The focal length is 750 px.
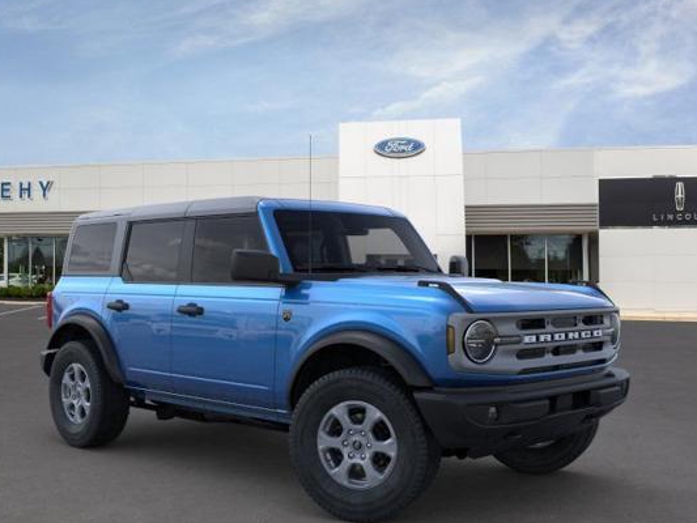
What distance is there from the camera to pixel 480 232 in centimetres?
2977

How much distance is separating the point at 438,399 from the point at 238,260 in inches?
57.7

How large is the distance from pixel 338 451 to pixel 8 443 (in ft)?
11.2

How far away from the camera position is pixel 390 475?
4133mm

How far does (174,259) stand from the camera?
572 cm

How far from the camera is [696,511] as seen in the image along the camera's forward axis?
179 inches

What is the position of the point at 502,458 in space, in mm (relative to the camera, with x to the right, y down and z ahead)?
(1127, 1438, 5429)

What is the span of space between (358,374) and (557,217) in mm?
26106

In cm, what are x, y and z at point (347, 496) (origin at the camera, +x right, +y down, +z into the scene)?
(-1, 135, 427)

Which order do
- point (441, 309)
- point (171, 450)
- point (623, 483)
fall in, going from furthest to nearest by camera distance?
1. point (171, 450)
2. point (623, 483)
3. point (441, 309)

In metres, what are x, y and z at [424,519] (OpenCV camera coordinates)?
(0.44, 1.51, 4.33)

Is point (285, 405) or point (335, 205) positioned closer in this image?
point (285, 405)

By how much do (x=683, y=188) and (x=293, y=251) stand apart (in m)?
26.7

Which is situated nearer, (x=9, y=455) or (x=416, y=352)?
(x=416, y=352)

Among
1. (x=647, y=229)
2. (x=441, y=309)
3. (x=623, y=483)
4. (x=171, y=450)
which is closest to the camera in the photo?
(x=441, y=309)

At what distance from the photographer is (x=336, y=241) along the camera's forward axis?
5.42 meters

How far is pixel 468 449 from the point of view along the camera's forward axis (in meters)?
4.14

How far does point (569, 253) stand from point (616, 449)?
25.2 meters

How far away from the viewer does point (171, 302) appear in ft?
18.1

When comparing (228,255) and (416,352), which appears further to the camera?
(228,255)

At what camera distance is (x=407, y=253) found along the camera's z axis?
5848 millimetres

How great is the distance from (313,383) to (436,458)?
3.02 feet

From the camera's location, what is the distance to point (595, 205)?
94.4 feet
